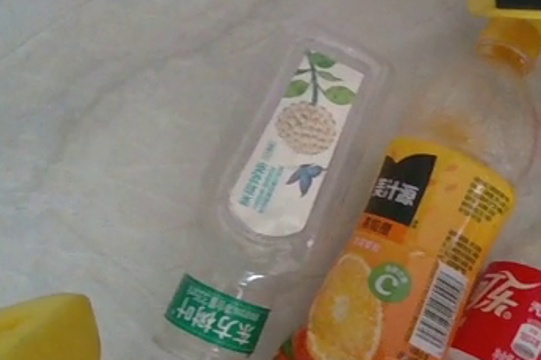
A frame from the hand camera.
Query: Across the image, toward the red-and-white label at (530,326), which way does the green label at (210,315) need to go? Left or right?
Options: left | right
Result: right
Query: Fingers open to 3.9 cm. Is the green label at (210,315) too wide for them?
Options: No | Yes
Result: No
